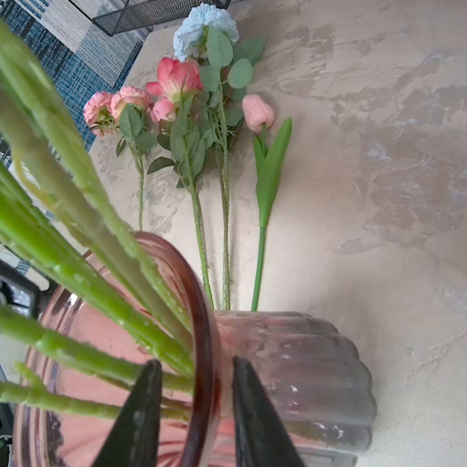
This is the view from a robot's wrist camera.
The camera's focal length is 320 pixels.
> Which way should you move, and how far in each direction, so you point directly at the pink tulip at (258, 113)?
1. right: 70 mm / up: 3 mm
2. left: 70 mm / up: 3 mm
1
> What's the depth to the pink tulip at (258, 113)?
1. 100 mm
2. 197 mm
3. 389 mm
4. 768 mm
3
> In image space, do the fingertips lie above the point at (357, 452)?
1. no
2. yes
2
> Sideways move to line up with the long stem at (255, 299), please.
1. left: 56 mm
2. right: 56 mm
2
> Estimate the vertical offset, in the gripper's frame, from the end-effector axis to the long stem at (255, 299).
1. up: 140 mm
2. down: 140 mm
2
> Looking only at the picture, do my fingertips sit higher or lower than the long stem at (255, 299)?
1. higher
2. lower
2
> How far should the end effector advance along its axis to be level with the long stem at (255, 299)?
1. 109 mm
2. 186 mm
2
